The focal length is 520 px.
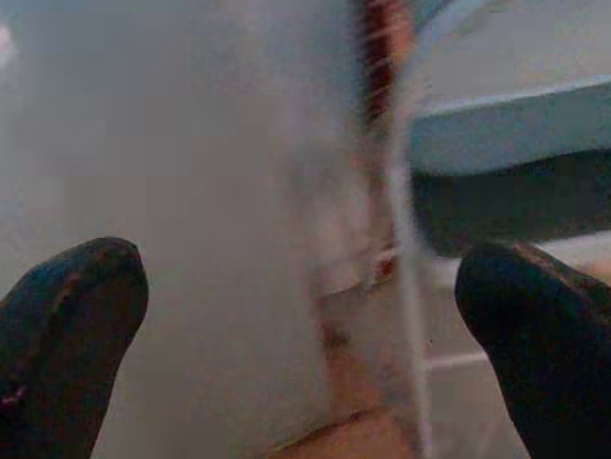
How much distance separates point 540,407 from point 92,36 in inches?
13.22

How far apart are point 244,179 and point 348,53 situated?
53.5 cm

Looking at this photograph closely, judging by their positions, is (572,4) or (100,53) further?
(572,4)

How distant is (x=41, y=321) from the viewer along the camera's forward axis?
65 mm

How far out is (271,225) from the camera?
48.7cm

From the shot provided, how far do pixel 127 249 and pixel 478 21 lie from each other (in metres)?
0.452

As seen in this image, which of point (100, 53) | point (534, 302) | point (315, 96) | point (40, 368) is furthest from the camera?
point (315, 96)

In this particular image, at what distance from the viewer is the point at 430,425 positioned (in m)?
0.848

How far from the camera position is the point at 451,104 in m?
0.568

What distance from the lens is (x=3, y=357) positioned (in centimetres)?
6.0

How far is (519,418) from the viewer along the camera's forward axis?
0.086 meters

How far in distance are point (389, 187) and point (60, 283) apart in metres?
0.621

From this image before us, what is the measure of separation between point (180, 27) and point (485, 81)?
1.070ft

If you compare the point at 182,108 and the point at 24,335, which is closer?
the point at 24,335

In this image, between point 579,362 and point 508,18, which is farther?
point 508,18

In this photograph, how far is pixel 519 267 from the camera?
0.090 metres

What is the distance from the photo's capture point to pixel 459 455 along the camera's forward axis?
859 millimetres

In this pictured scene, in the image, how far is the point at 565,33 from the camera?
49.5 centimetres

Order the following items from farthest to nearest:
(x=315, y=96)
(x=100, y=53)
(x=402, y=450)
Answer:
(x=315, y=96), (x=402, y=450), (x=100, y=53)

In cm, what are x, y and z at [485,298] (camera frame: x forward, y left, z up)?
(9.8, -3.3, -1.3)

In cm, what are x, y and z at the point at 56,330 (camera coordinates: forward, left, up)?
(6.6, 3.3, -1.3)

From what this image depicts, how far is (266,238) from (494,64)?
27.8 cm

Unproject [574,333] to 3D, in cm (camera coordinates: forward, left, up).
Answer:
(7.4, -3.7, -1.4)
